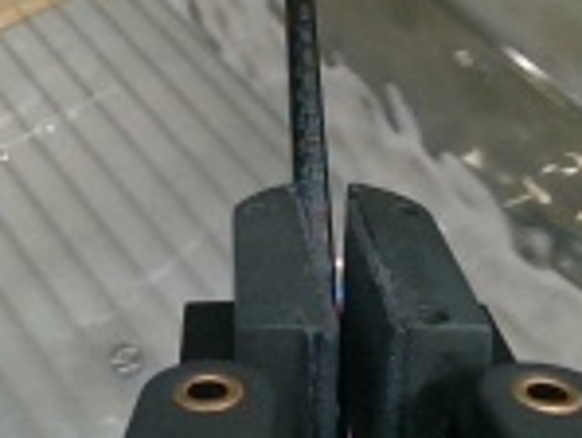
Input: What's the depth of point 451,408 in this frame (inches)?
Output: 3.1 in
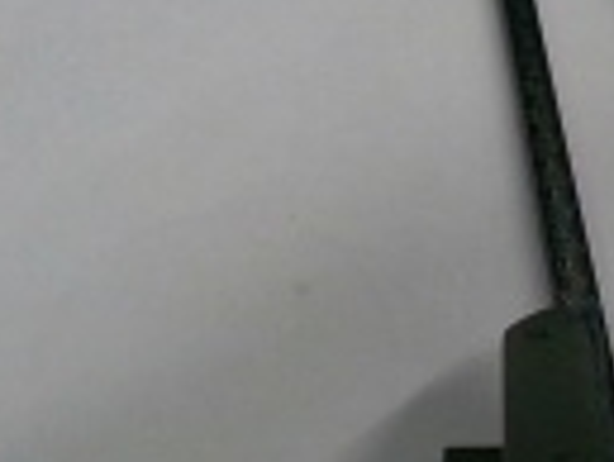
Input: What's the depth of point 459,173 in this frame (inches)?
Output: 5.2 in
